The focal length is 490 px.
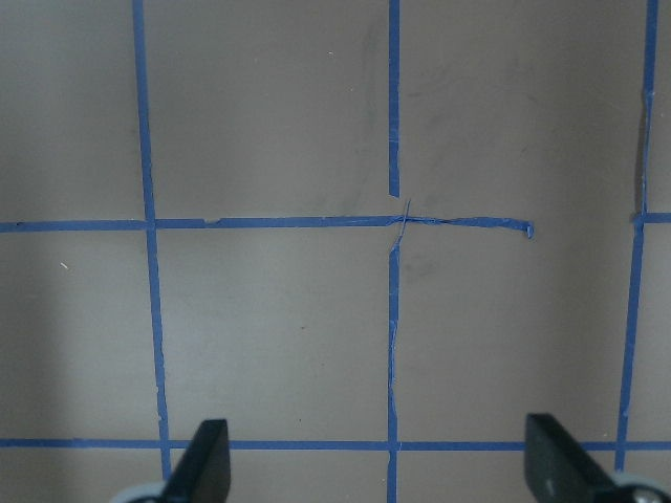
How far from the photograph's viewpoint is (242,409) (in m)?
0.514

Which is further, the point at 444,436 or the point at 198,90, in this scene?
the point at 444,436

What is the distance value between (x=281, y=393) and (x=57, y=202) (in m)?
0.299

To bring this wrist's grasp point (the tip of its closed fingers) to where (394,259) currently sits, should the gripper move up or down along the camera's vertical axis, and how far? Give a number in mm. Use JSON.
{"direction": "up", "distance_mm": 52}

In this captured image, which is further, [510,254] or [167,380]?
[167,380]

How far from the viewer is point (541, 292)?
48.4cm

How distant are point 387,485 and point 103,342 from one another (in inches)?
13.26

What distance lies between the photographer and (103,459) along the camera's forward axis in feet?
1.734

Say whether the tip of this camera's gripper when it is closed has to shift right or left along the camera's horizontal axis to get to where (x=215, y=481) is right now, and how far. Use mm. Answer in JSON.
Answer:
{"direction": "left", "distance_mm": 45}

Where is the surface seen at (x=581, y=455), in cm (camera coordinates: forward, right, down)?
(11.9, 6.0, 5.0)

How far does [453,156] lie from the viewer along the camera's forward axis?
0.468 m

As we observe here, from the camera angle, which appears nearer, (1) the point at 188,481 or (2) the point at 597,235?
(1) the point at 188,481

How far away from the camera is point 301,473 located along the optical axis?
522 mm

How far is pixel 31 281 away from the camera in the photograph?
0.502 m

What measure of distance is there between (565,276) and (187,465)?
448 millimetres

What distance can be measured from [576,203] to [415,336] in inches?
7.99

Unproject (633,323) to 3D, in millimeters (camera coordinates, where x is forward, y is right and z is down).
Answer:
(485, 297, 70)

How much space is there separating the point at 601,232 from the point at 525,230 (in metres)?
0.073

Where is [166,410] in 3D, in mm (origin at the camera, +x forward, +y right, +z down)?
(518, -182, 167)

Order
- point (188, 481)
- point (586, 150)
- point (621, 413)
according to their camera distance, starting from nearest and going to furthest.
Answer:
point (188, 481)
point (586, 150)
point (621, 413)

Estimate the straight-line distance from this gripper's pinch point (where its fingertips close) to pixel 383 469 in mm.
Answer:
399

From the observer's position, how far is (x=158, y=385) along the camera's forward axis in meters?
0.514

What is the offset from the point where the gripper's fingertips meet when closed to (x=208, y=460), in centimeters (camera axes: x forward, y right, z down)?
(-3.7, -4.5, -0.5)

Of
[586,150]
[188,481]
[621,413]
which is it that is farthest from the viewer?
[621,413]

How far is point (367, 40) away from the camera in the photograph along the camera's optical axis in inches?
17.94

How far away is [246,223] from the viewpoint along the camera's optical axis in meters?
0.485

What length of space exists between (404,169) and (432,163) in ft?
0.090
